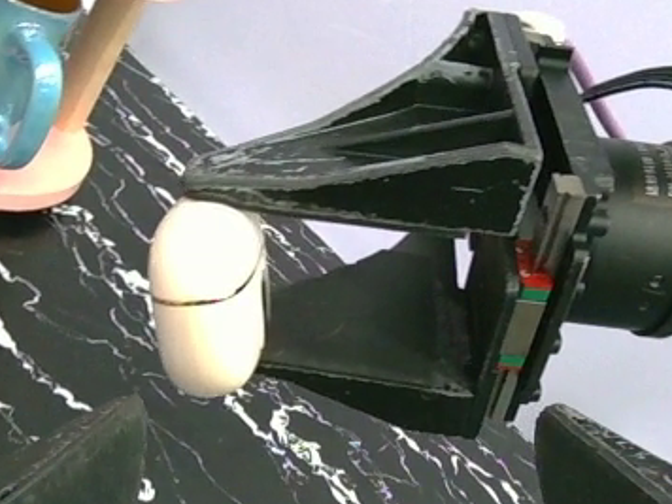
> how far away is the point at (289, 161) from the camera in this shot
7.0 in
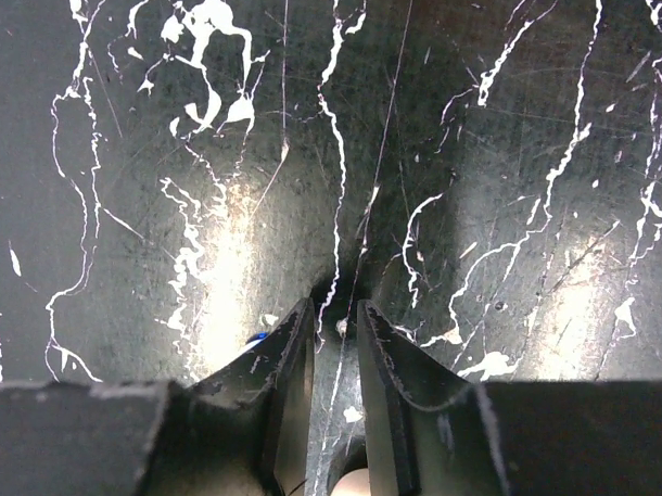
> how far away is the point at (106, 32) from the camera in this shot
5.6 in
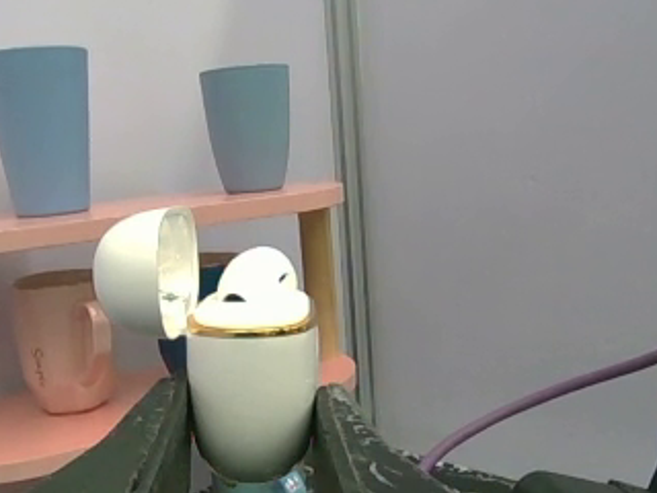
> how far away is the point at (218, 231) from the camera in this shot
36.9 in
